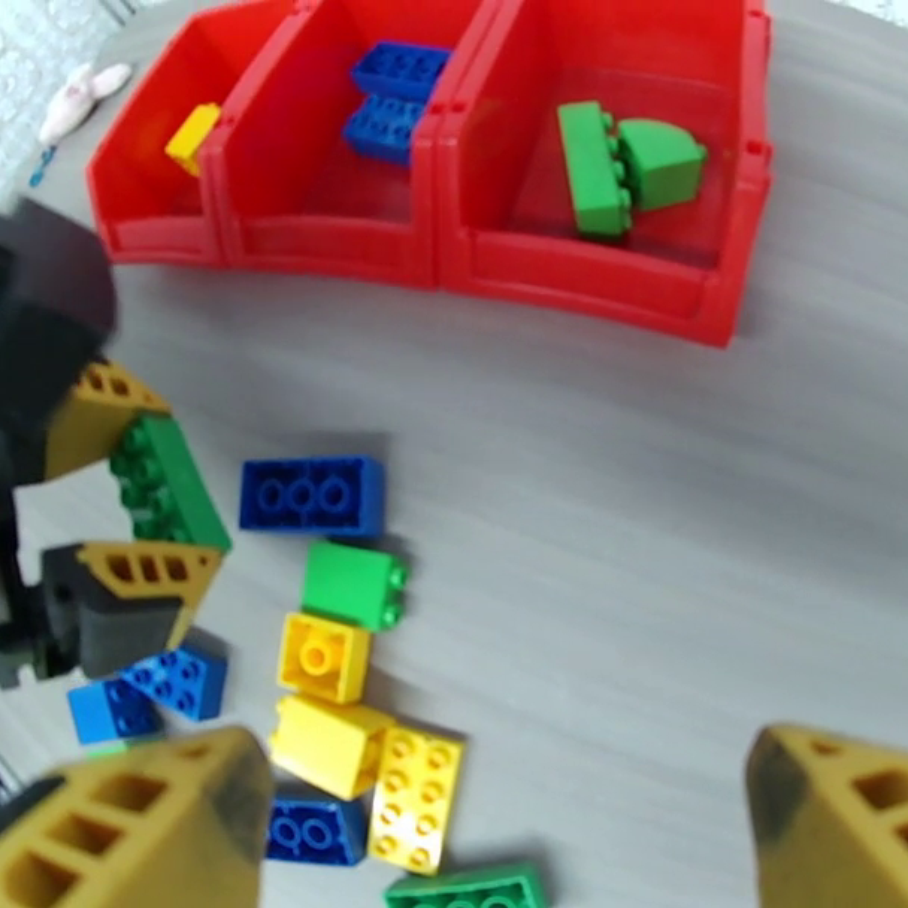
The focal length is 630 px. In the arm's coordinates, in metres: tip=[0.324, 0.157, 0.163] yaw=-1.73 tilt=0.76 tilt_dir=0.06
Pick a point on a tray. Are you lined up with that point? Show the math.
Tray: at (580, 293)
Going straight down, the gripper lands at: (603, 680)
Offset right in the image: about 0.001 m
Offset up in the image: about 0.145 m
Image right, in the arm's axes = (cos(yaw), sin(yaw)) = (cos(-1.73), sin(-1.73)) = (-0.159, -0.987)
Image up, in the arm's axes = (-sin(yaw), cos(yaw)) = (0.987, -0.159)
Move = offset right * image right + offset up * image up = 0.001 * (-0.159, -0.987) + 0.145 * (0.987, -0.159) = (0.143, -0.024) m
Goal = tip + move = (0.324, 0.157) + (0.143, -0.024) = (0.467, 0.133) m
Length of the move = sqrt(0.143^2 + (-0.024)^2) = 0.145 m
Lined up (within 0.02 m)? 0.145 >= 0.02, so no
